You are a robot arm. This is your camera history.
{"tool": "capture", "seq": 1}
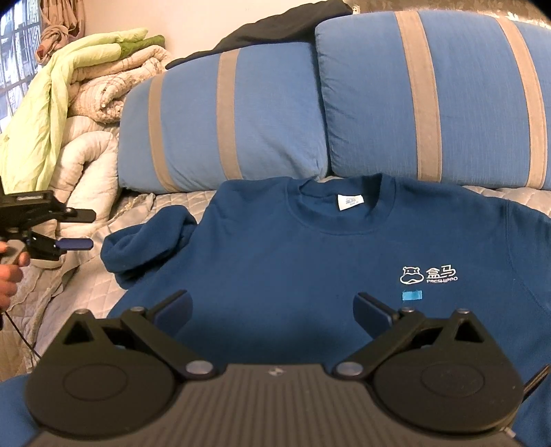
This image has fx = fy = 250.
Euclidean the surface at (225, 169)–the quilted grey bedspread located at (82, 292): 378 mm
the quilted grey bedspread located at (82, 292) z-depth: 370 mm
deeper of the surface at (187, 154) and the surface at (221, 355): The surface at (187, 154)
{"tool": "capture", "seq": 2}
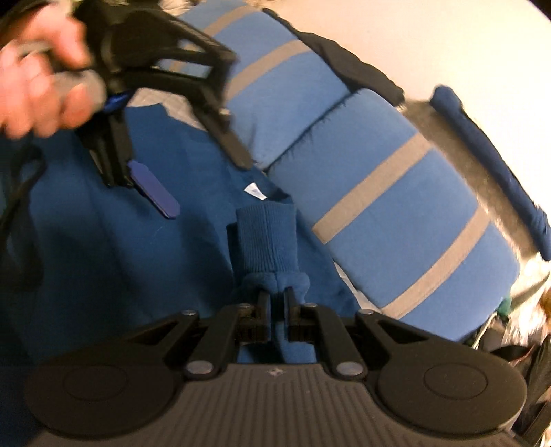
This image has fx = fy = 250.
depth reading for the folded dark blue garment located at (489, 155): 414 mm
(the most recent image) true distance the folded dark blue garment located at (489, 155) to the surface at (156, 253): 663 mm
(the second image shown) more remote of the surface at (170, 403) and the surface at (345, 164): The surface at (345, 164)
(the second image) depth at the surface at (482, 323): 398 mm
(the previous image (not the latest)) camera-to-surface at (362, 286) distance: 250 mm
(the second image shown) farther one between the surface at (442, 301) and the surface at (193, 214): The surface at (442, 301)
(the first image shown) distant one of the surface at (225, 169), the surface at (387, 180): The surface at (225, 169)
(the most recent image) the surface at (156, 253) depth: 248 mm
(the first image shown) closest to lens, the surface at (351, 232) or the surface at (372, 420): The surface at (372, 420)
